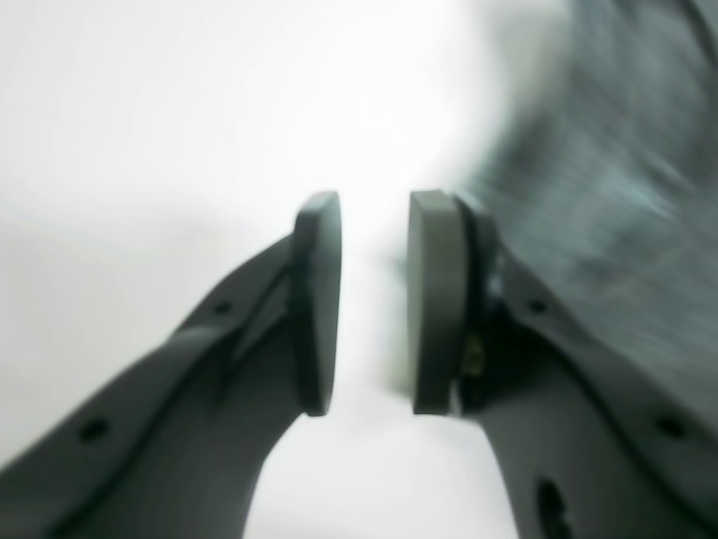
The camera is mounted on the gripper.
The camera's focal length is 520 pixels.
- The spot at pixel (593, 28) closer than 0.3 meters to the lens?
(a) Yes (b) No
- a
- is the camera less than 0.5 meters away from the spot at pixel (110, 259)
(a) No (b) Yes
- b
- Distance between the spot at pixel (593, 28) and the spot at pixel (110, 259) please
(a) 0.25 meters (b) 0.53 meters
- a
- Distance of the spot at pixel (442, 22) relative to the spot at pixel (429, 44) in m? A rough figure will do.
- 0.01 meters
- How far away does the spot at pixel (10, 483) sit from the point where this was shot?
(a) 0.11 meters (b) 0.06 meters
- b
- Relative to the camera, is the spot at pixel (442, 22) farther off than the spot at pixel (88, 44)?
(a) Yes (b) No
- b
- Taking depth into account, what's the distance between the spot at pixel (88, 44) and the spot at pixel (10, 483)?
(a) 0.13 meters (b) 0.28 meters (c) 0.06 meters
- b
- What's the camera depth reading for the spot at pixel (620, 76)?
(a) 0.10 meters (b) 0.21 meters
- b
